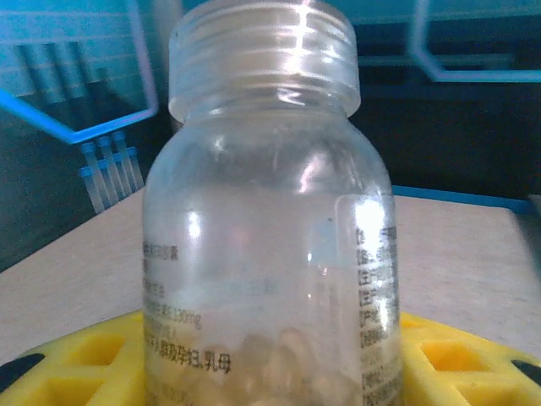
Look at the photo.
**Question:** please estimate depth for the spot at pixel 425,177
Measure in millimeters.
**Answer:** 652 millimeters

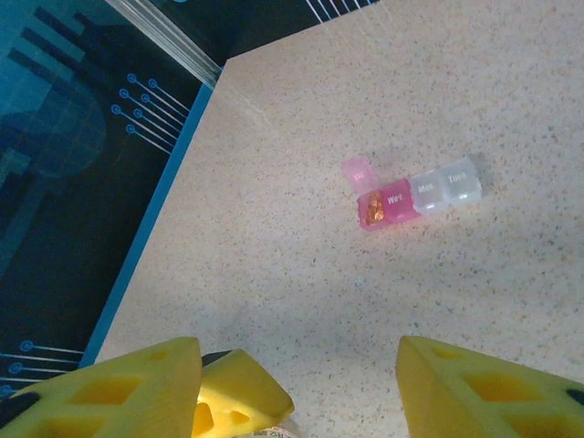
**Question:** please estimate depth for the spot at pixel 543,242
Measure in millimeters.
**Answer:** 277 millimeters

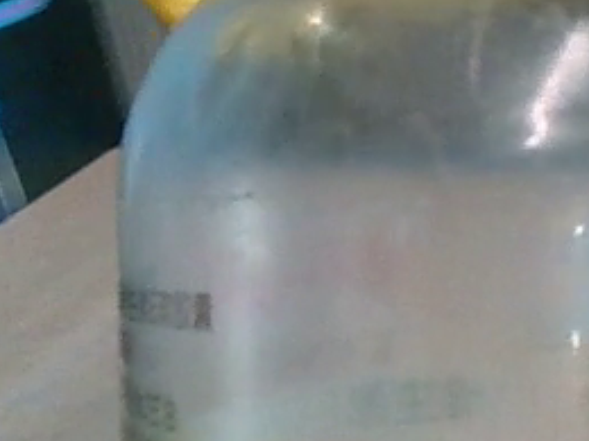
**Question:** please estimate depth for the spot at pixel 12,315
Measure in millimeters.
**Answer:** 606 millimeters

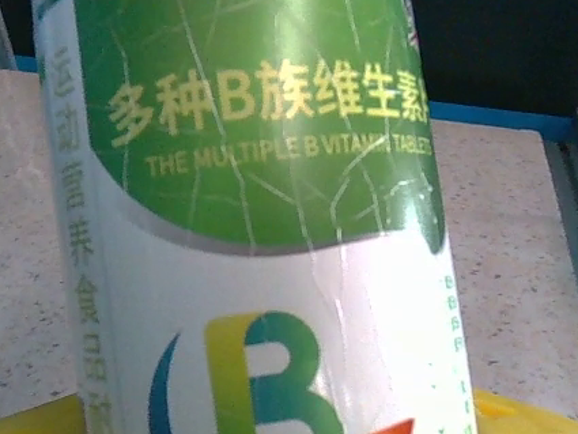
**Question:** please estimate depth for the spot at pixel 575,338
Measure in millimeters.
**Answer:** 317 millimeters

